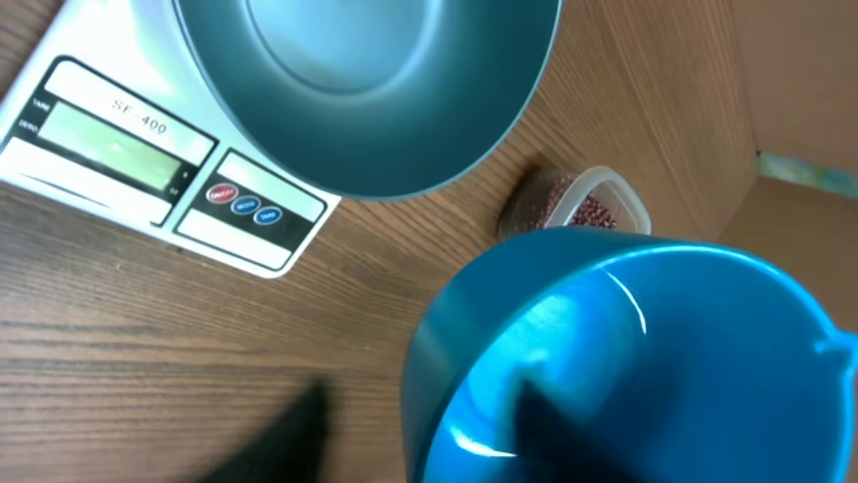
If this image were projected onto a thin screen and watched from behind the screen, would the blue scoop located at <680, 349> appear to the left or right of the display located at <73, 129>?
left
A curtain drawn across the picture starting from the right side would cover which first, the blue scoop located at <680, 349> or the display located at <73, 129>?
the blue scoop
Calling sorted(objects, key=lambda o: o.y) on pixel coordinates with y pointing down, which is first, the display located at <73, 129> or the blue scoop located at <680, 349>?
the display
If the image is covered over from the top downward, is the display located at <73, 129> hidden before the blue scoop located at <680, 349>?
yes
